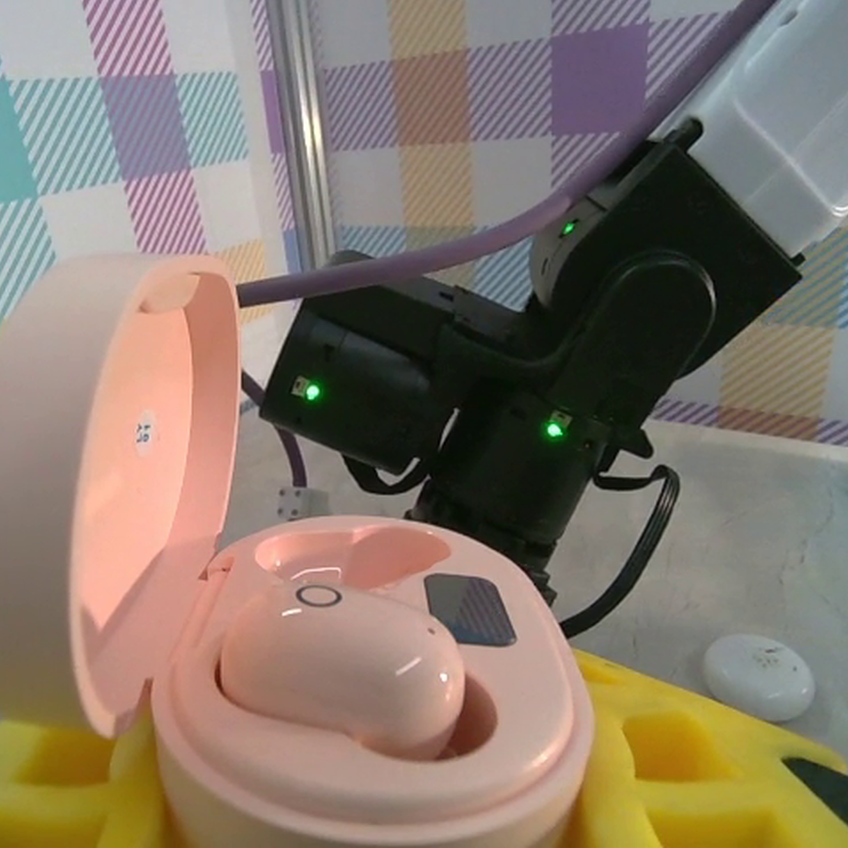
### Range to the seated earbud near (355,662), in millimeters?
It's about 56 millimeters away.

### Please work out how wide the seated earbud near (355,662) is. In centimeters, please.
1.2 centimeters, roughly.

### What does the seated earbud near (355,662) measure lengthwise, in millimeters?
21 millimeters end to end.

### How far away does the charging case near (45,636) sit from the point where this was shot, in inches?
Roughly 2.0 inches from the viewpoint.

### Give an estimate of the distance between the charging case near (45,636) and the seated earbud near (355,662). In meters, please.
Just about 0.023 meters.

